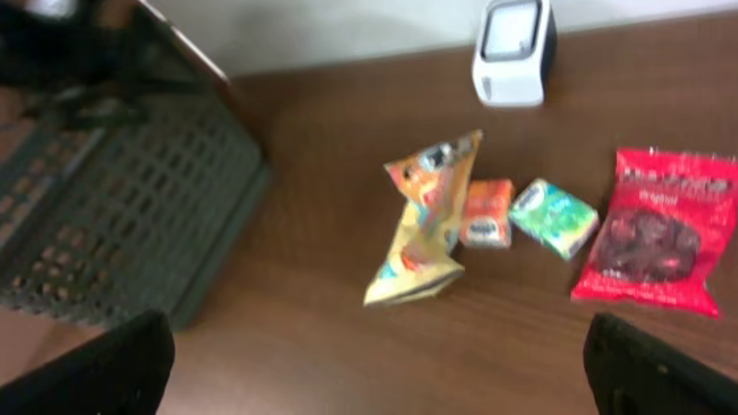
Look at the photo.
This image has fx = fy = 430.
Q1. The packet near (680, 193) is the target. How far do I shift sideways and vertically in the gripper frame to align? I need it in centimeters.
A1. It's 27.5 centimeters to the right and 10.3 centimeters down in the gripper's frame.

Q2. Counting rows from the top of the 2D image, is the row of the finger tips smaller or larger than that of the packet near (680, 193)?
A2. The row number is larger for the finger tips.

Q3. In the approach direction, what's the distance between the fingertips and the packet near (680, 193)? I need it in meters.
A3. About 0.275 meters, forward only.

